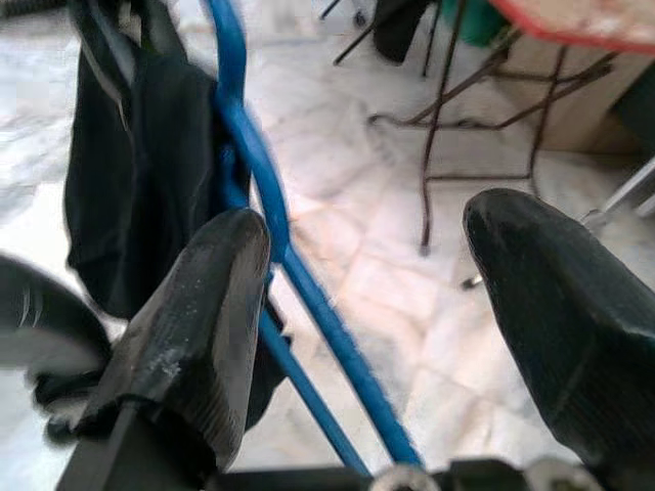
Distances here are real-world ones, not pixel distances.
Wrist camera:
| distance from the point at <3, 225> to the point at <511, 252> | 125.0cm |
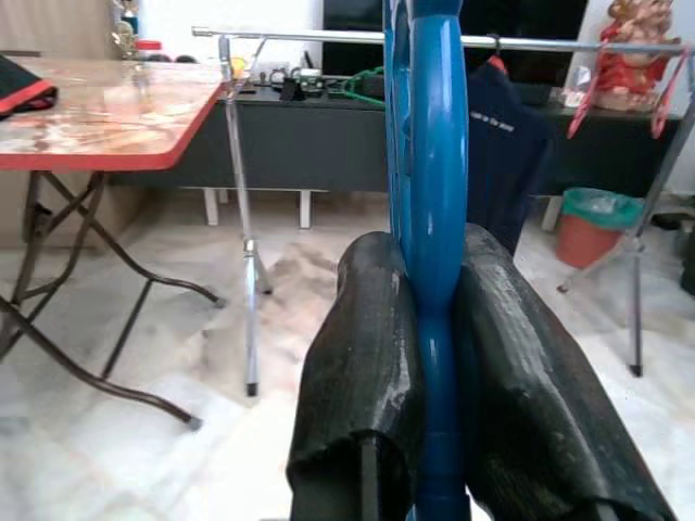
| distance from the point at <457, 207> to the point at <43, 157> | 60.7cm |
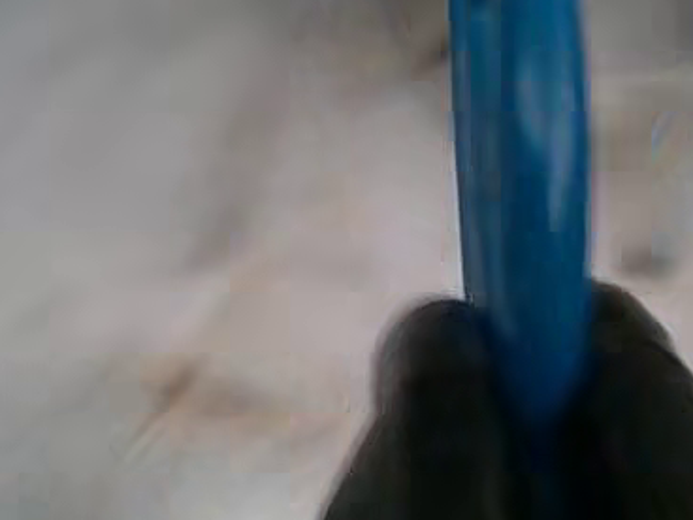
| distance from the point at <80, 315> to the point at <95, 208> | 12.7cm |
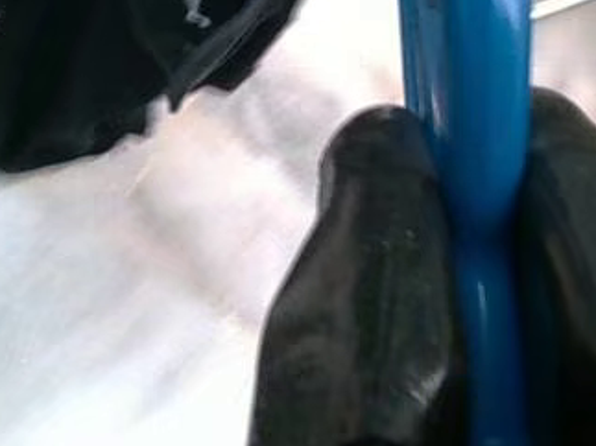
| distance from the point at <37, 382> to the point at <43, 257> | 13.4cm |
